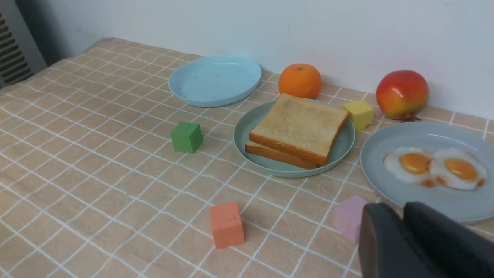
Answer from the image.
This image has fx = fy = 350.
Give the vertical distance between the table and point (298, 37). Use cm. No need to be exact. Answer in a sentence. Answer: Its height is 8 centimeters.
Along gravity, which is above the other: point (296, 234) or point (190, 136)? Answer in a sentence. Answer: It's point (190, 136).
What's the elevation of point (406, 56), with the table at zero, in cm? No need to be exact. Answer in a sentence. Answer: It's 8 centimeters up.
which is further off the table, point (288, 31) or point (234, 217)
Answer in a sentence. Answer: Point (288, 31) is higher.
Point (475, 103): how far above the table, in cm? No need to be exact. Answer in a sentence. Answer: It's 2 centimeters up.
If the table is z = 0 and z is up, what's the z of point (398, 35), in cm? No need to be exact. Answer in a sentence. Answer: It's 11 centimeters up.
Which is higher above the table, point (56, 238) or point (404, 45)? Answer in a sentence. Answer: Point (404, 45) is higher.
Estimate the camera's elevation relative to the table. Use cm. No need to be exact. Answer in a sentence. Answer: The camera is at 35 centimeters.
